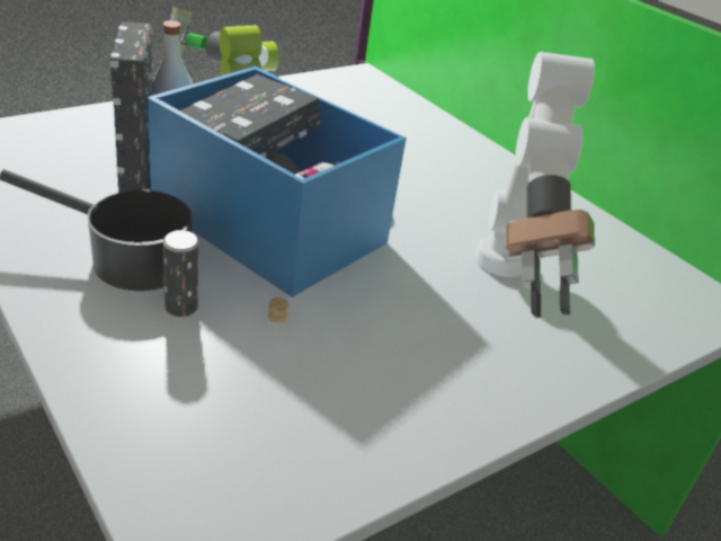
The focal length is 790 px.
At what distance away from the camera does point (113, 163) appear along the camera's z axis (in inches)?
63.01

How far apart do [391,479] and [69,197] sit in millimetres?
708

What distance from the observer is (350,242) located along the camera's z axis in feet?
4.535

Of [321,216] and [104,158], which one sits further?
[104,158]

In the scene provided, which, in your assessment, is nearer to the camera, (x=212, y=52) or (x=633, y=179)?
(x=633, y=179)

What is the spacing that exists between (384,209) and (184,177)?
0.364 metres

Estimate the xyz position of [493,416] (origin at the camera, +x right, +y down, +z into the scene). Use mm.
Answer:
(193, 211, 1151)

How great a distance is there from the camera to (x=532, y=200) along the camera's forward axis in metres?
1.141

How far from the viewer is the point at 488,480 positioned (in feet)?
6.111

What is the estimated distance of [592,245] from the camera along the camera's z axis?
1.093 metres

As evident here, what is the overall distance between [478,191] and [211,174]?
2.059 feet

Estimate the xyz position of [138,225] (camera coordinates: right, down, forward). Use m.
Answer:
(-0.398, -0.080, 1.387)

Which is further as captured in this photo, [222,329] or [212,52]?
[212,52]

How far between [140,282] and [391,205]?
0.469 metres

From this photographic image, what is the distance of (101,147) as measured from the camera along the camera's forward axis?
5.422 feet

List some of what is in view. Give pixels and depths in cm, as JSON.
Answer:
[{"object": "pot", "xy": [124, 225], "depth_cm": 137.4}, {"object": "cylinder", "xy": [278, 310], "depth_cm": 124.1}, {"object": "box", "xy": [259, 114], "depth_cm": 136.1}]

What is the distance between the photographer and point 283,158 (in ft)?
4.512

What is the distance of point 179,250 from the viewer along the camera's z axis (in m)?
1.158
